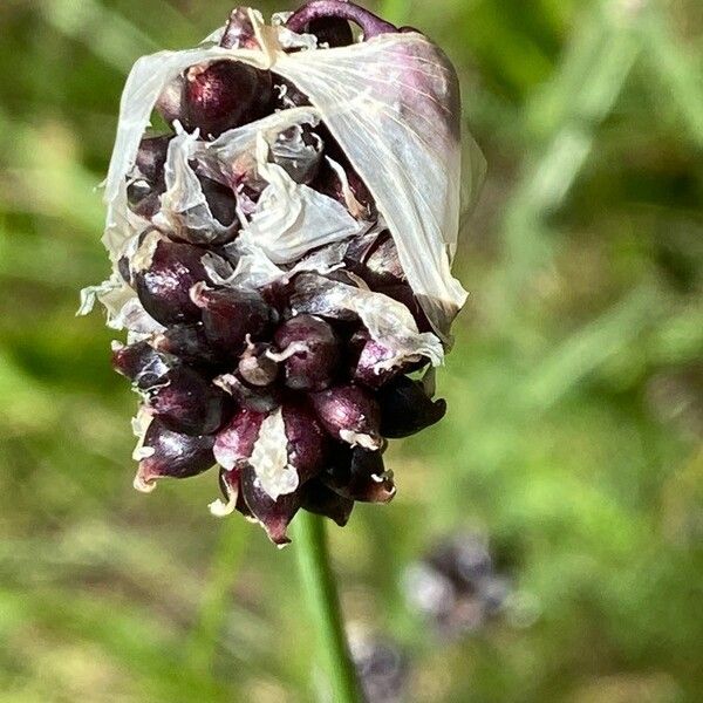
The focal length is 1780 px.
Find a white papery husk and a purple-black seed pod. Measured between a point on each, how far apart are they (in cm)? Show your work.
White papery husk: at (364, 123), depth ≈ 8.9 cm
Purple-black seed pod: at (169, 279), depth ≈ 9.0 cm
Difference in the image plane ≈ 1.3 cm
Depth difference = 9.0 − 8.9 = 0.1 cm
Straight-line distance = √(difference in the image plane² + depth difference²) = √(1.3² + 0.1²) = 1.3 cm
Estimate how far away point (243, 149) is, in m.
0.090
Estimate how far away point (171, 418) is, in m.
0.091
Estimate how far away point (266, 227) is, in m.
0.089
